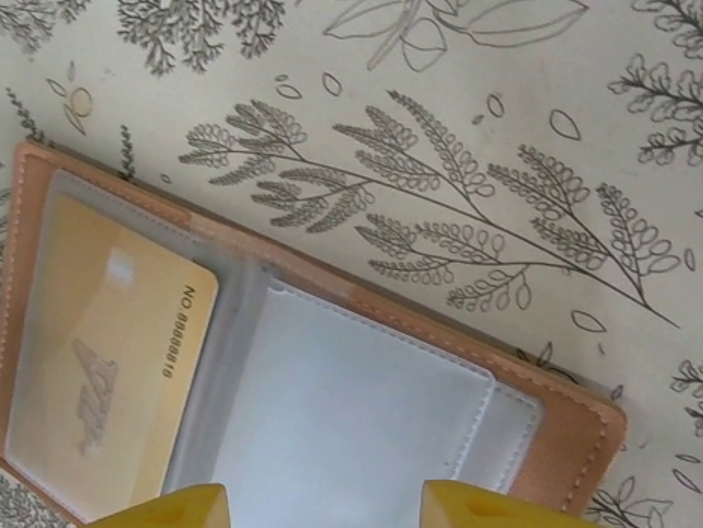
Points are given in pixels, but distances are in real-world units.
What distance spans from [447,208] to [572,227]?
2.4cm

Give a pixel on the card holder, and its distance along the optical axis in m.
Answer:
(555, 453), 0.118 m

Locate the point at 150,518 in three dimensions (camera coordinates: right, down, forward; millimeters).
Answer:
(-27, 34, 76)

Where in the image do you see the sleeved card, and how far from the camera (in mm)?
[119,362], 152 mm

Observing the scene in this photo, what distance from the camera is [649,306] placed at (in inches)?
4.31

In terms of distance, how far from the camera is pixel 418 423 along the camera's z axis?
0.12 metres

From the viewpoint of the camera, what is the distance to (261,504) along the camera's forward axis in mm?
139

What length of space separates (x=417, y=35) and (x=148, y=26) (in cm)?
6.8

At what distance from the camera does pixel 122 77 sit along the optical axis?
0.15m

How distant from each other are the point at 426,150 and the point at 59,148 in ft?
0.34

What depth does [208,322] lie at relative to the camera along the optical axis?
14.0cm

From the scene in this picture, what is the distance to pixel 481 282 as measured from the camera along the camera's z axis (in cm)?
12.0

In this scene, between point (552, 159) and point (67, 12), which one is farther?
point (67, 12)

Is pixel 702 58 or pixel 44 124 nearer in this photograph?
pixel 702 58

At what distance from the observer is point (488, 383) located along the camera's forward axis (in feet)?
0.39

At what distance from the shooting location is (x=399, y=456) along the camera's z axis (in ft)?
0.41

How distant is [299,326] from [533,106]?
66 millimetres

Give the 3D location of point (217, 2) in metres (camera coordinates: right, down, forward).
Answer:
(-0.030, -0.060, 0.134)
